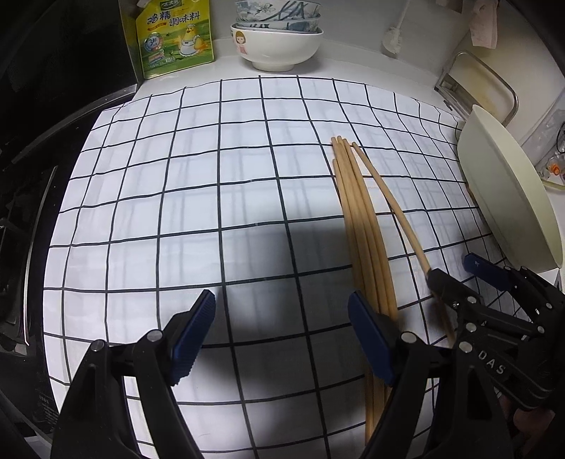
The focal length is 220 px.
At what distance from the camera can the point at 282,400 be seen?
106 mm

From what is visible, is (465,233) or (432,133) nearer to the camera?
(465,233)

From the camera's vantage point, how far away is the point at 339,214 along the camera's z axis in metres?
0.162

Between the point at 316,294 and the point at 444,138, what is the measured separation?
12.72 inches

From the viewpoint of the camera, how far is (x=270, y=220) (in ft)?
0.505

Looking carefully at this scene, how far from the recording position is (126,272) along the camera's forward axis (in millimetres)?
126

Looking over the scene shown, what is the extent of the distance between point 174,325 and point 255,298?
0.060 m

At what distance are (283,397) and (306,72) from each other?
0.393 meters

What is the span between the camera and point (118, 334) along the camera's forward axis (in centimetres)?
10.7

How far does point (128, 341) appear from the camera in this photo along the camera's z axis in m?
0.107

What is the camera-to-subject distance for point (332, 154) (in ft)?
0.614

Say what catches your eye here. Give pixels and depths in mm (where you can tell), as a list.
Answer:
- yellow-green seasoning pouch [177, 39]
- dark stove [31, 212]
- checked cloth [212, 198]: 157 mm
- metal rack [477, 85]
- white brush [392, 41]
- tilted cream basin [501, 198]

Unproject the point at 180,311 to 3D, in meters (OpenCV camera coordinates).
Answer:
(-0.065, 0.047, 0.122)

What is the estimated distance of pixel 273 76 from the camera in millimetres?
213

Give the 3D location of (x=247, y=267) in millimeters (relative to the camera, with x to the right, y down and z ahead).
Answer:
(-22, 20, 139)

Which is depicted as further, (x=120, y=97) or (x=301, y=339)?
(x=120, y=97)

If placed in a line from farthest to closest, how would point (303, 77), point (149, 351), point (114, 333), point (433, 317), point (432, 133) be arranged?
point (432, 133) → point (303, 77) → point (433, 317) → point (114, 333) → point (149, 351)

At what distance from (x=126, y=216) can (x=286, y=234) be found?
13.0 centimetres
